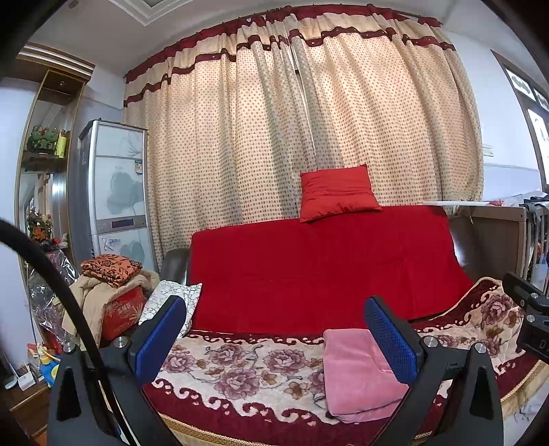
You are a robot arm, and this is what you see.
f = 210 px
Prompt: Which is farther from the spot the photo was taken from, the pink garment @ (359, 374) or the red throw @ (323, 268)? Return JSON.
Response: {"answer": "red throw"}

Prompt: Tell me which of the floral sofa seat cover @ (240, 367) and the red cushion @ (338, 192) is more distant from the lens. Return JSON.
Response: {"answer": "red cushion"}

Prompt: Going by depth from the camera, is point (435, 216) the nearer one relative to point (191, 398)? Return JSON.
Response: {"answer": false}

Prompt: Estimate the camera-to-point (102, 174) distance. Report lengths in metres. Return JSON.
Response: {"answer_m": 0.945}

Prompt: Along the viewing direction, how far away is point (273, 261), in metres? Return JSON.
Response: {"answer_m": 0.963}

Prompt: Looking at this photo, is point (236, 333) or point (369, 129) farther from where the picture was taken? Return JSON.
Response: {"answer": "point (369, 129)"}

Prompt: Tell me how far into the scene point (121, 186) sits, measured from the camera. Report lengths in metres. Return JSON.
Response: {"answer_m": 1.096}

